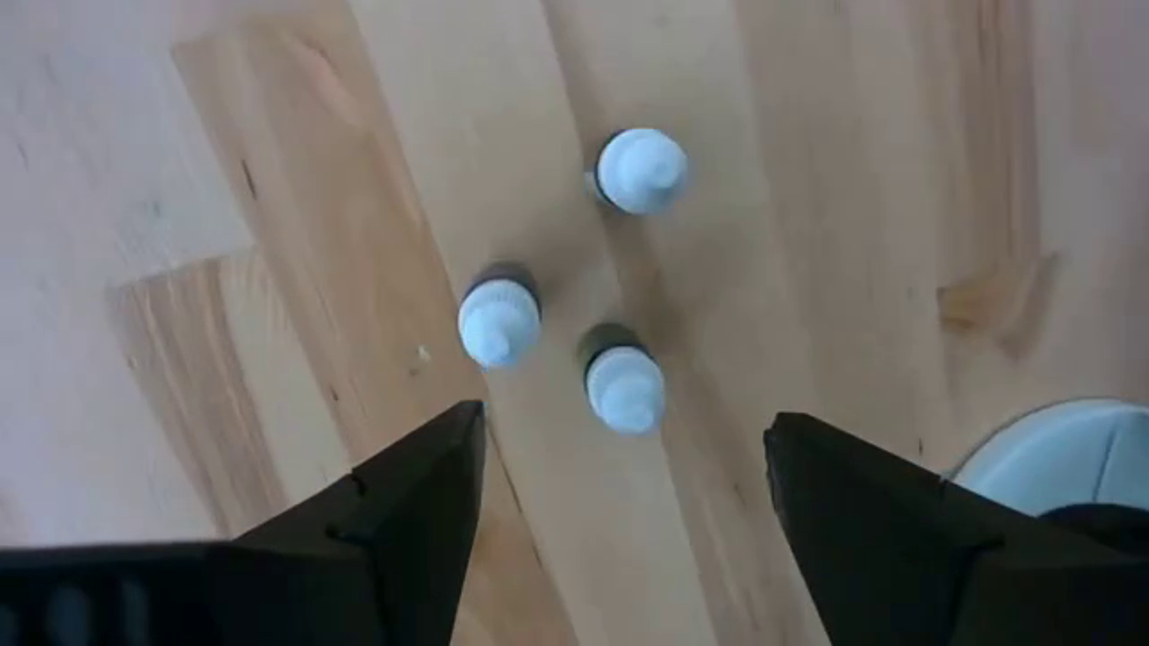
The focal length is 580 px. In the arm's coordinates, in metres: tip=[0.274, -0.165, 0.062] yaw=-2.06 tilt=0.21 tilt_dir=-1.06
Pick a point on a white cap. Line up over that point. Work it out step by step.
White cap: at (623, 375)
Where the gripper would land: (618, 405)
Gap right in the image ≈ 0.002 m
Gap up in the image ≈ 0.005 m
Image right, in the arm's axes = (cos(yaw), sin(yaw)) = (cos(-2.06), sin(-2.06)) = (-0.470, -0.883)
Image up, in the arm's axes = (-sin(yaw), cos(yaw)) = (0.883, -0.470)
Move = gap right * image right + gap up * image up = 0.002 * (-0.470, -0.883) + 0.005 * (0.883, -0.470) = (0.003, -0.004) m
Goal = tip + move = (0.274, -0.165) + (0.003, -0.004) = (0.277, -0.169) m
Distance to move = sqrt(0.003^2 + (-0.004)^2) = 0.005 m
Already lined up (within 0.02 m)? 0.005 < 0.02, so yes
